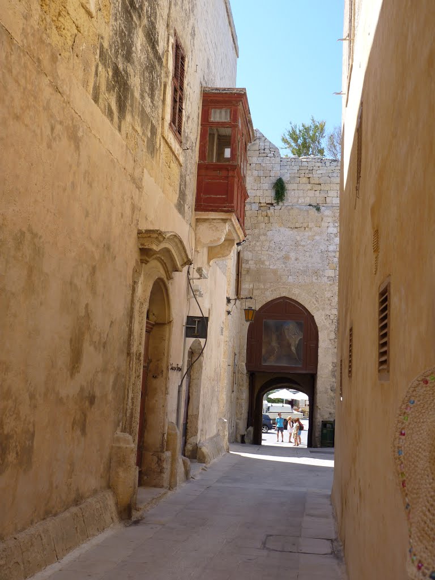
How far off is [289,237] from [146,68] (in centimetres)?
1392

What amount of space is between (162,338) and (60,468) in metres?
3.94

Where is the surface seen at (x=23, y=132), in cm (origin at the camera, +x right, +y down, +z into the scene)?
(-149, -121, 489)

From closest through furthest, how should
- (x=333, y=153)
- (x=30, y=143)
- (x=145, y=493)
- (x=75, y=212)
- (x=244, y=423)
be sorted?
(x=30, y=143), (x=75, y=212), (x=145, y=493), (x=244, y=423), (x=333, y=153)

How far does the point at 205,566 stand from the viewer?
18.9ft

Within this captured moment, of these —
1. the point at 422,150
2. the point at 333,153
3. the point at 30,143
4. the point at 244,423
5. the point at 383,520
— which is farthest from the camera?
the point at 333,153

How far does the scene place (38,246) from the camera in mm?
5211

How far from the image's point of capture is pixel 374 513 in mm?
3723

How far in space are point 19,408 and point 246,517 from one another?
4.15 m

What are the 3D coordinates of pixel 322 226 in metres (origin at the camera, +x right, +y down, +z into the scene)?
(3.56, -2.17, 21.66)

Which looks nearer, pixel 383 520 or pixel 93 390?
pixel 383 520

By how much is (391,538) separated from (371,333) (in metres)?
1.57

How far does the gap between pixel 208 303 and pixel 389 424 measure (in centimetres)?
1020

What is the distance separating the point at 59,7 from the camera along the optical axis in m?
5.62

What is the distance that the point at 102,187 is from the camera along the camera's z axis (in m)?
6.70

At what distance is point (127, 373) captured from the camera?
25.4 feet

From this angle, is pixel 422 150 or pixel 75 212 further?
pixel 75 212

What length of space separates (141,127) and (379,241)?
4.81 metres

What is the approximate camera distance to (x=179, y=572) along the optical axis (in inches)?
218

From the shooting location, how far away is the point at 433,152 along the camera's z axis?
2.45 metres

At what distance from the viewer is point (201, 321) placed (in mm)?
11000

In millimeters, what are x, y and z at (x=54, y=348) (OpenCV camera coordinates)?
(-1441, 517, 5605)

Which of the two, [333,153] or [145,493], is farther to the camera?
[333,153]
